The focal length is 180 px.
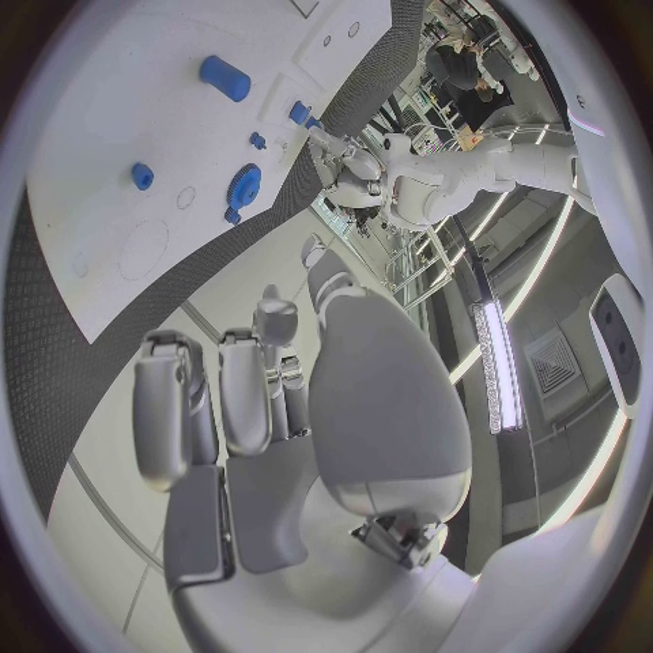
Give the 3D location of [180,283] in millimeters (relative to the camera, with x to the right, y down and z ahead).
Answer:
(-239, -59, 258)

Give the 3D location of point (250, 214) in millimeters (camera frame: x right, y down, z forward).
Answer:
(-142, -186, 336)

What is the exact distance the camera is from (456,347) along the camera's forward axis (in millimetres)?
2105

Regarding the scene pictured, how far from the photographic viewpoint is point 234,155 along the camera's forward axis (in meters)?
0.174

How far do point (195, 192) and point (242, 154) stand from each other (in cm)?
7.5

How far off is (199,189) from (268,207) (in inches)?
9.86

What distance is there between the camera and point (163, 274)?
19.7cm

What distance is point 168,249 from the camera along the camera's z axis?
175 mm

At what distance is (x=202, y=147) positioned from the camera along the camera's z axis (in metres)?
0.123

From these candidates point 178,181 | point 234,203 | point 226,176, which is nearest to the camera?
point 178,181

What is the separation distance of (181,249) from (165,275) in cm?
3.9

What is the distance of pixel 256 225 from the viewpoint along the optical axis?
16.33 inches

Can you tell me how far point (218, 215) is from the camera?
235mm

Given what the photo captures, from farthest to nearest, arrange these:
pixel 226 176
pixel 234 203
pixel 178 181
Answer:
1. pixel 234 203
2. pixel 226 176
3. pixel 178 181

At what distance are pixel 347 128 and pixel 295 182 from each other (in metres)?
0.206

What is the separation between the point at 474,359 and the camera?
4.043ft

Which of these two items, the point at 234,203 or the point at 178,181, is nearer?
the point at 178,181

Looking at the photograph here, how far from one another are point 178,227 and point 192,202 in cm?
3.1

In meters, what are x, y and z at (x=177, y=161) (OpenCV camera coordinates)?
(-0.128, -0.119, 0.109)

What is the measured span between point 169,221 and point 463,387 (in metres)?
2.759

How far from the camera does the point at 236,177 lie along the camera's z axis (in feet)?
0.670
